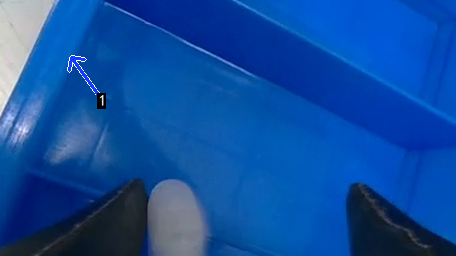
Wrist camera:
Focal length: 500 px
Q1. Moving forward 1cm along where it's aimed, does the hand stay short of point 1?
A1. yep

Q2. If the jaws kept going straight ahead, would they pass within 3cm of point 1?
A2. nope

